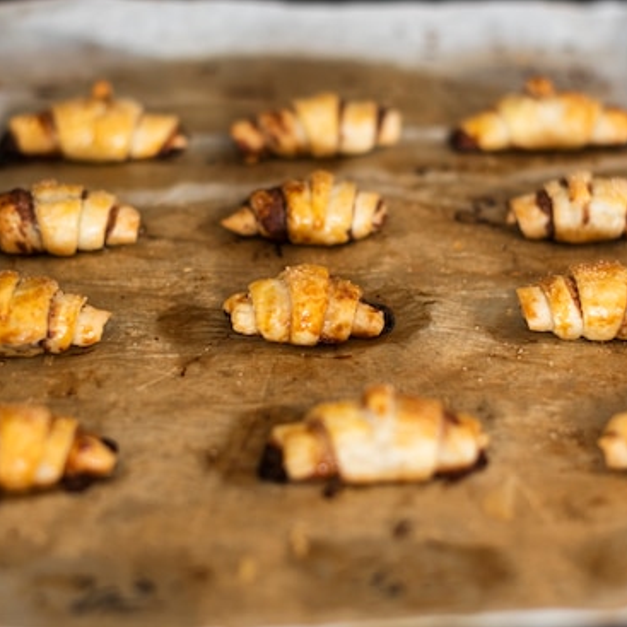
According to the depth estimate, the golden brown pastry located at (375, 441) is 53.9 cm from the camera.
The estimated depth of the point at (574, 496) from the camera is 53.8 cm.
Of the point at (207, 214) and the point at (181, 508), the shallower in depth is the point at (181, 508).
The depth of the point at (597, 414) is 57.6 cm.
